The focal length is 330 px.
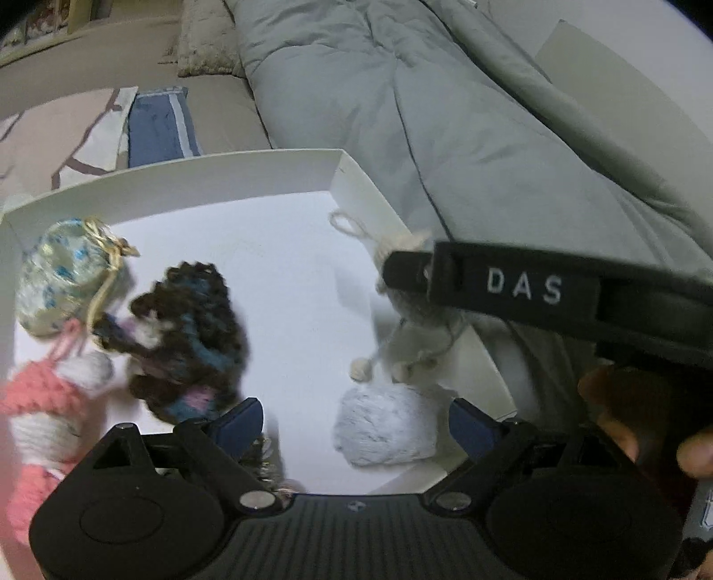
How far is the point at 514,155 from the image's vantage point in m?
0.232

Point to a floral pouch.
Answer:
[63, 277]

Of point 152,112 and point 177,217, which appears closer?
point 177,217

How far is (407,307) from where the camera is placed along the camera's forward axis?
163 millimetres

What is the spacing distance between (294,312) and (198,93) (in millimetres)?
452

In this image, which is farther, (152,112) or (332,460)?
(152,112)

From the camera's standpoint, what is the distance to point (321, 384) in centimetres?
21.1

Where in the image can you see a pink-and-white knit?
(40, 415)

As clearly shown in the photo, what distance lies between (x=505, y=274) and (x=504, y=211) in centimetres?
17.2

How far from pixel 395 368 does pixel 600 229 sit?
0.702 feet

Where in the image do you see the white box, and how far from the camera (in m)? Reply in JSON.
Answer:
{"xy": [250, 179], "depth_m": 0.258}

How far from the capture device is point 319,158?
27.4cm

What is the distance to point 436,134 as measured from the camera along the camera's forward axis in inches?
10.05

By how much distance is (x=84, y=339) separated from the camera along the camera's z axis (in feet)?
0.534

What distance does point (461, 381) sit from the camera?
22.1 cm

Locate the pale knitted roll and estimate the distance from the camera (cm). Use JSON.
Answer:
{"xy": [386, 424], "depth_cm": 17.3}

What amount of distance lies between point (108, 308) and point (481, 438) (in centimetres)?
23.0

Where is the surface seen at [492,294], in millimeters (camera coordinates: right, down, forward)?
(34, -8, 79)

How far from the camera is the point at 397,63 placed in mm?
332

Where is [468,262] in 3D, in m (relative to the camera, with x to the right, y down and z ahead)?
(0.029, -0.016, 0.083)

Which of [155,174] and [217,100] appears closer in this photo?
[155,174]
